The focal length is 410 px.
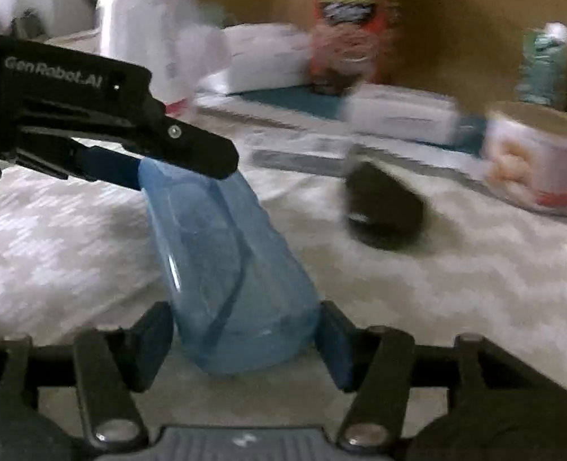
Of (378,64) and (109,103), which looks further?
(378,64)

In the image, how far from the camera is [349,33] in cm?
41.5

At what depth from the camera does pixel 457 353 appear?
8.3cm

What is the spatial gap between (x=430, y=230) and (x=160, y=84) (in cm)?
24.0

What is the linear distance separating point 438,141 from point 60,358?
0.315m

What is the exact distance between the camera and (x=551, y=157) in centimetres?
21.7

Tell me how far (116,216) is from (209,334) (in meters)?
0.145

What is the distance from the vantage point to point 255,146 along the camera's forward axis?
28.9cm

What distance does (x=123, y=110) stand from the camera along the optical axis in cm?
12.2

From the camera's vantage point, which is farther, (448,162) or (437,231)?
(448,162)

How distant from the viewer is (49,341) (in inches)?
5.95

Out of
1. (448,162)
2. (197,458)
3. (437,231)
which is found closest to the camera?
(197,458)

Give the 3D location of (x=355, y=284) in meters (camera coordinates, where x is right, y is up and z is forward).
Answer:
(0.032, -0.024, 0.184)

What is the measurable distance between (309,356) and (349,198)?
3.96 inches

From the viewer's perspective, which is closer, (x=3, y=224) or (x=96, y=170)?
(x=96, y=170)

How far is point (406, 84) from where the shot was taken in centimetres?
50.5

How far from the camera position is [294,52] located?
462 millimetres

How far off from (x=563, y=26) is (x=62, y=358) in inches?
19.15

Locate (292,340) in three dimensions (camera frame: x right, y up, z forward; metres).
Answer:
(0.003, -0.032, 0.120)

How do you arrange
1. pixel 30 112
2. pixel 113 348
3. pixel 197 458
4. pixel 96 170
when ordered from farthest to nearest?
pixel 96 170 > pixel 30 112 > pixel 113 348 > pixel 197 458

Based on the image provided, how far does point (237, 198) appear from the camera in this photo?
0.159 metres

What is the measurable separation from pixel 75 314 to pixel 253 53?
35.8 cm

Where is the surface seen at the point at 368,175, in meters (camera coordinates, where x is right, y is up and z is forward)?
(0.052, 0.033, 0.250)
